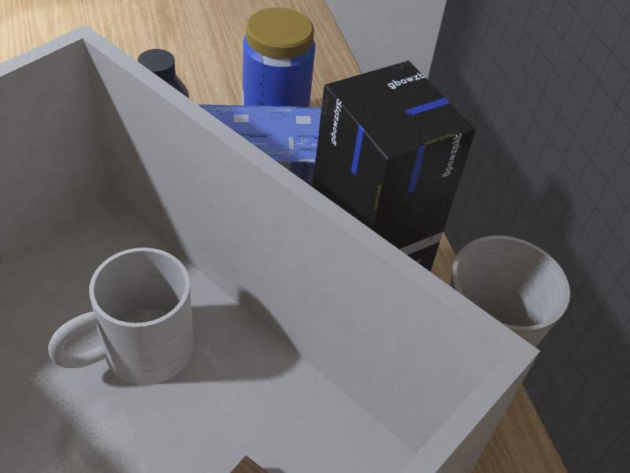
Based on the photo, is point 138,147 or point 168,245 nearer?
point 138,147

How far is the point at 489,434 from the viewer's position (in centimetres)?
47.8

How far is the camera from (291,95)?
0.706m

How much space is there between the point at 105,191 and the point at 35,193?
0.252ft

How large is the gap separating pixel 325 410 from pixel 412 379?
9.4cm

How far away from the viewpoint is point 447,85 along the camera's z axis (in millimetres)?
1274

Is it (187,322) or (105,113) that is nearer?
(187,322)

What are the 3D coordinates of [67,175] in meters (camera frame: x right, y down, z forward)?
(-0.205, -0.050, 0.634)

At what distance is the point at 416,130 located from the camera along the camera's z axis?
47.1 centimetres

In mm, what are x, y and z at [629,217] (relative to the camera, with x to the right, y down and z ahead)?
(359, -22, 877)

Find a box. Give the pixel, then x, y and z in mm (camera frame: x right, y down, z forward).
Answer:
(392, 155), at (46, -48, 454)

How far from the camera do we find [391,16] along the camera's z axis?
2.465 metres

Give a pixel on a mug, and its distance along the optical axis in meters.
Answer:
[135, 299], 0.596 meters

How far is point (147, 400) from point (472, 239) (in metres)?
0.821

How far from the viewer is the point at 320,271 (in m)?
0.508

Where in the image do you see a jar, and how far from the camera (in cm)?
(278, 58), 67.7 cm

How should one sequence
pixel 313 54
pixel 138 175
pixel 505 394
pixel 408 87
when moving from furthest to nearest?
pixel 313 54
pixel 138 175
pixel 408 87
pixel 505 394

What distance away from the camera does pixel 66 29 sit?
84.8 cm

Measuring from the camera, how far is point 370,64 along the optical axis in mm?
2293

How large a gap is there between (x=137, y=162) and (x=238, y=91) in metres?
0.221
